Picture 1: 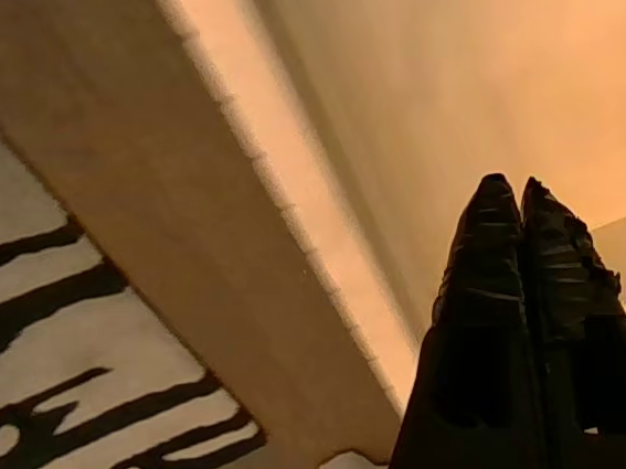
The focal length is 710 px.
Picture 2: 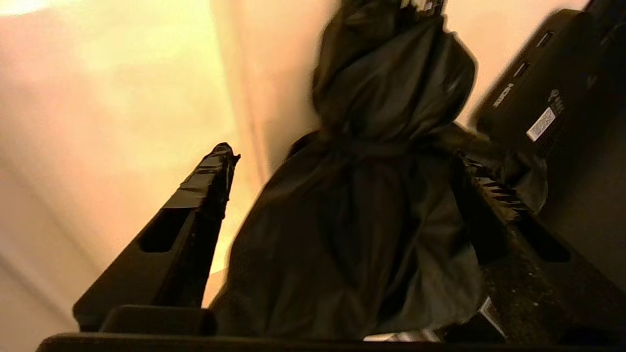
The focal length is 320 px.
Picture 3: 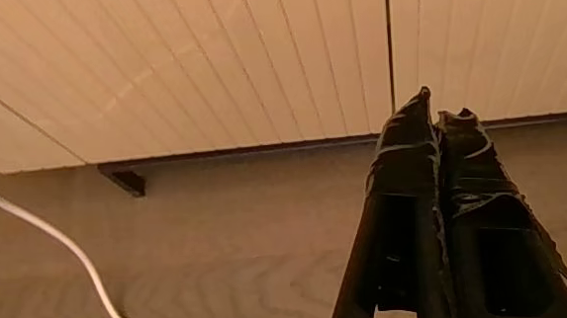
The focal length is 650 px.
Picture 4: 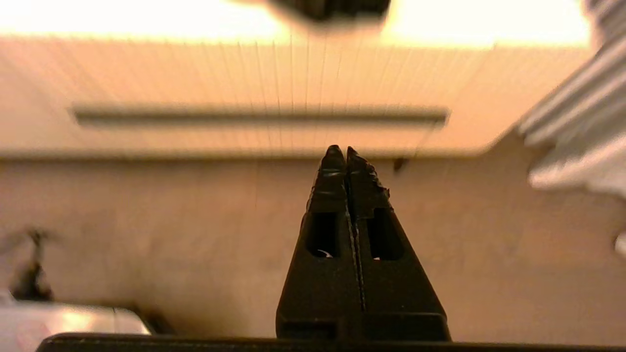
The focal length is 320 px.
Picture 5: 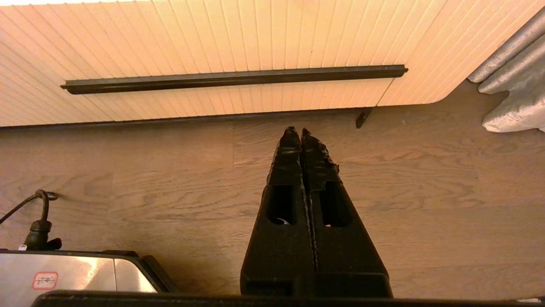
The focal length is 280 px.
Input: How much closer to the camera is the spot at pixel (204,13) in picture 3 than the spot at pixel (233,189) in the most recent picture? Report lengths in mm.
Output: 232mm.
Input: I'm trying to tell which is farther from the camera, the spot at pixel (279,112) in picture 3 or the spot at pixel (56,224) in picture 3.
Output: The spot at pixel (56,224) in picture 3.
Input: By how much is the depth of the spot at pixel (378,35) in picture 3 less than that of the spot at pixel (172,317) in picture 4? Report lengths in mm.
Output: 151mm.
